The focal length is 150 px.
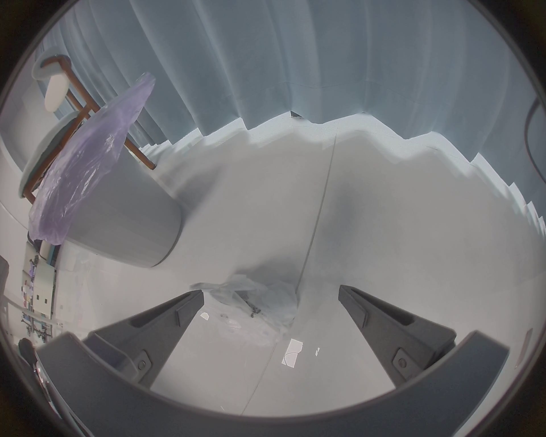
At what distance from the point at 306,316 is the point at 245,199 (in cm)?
22.5

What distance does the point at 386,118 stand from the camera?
25.4 cm

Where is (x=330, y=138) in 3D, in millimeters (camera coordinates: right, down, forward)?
(148, -201, 330)

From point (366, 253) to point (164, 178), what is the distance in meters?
0.607

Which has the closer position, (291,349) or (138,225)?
(291,349)

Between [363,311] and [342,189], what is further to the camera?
[342,189]

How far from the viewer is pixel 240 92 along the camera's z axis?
0.931 ft

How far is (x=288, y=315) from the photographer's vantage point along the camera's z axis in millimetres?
149

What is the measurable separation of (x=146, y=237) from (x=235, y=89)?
14.66 inches

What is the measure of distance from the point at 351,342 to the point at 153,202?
1.225ft

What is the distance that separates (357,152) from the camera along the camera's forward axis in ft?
0.946

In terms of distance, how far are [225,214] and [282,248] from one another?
13.3cm

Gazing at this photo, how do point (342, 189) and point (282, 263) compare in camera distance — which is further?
point (342, 189)

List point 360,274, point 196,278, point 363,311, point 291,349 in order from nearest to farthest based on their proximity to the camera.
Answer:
point 363,311 → point 291,349 → point 360,274 → point 196,278

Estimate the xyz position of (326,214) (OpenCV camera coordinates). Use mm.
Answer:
(87, -6, 232)

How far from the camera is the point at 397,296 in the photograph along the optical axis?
0.144m

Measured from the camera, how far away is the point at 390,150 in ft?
0.883

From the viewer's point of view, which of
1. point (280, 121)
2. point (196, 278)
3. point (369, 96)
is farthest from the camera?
point (280, 121)

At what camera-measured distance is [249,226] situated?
255 millimetres

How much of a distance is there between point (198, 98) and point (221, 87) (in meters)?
0.077

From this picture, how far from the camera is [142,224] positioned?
0.667 feet

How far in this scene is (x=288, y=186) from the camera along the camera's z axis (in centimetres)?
28.0

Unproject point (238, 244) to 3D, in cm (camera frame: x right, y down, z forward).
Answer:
(-5.7, 4.4, 24.1)
